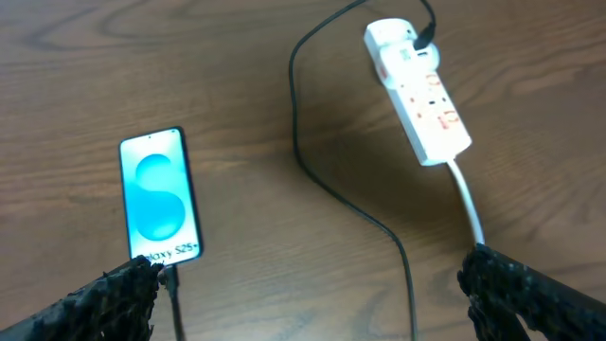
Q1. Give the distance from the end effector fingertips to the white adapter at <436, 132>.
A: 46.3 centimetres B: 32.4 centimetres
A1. B

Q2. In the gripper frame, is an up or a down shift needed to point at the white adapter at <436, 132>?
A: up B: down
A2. B

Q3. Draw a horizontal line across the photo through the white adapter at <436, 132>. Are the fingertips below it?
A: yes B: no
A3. A

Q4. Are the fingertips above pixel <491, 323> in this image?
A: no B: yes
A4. B

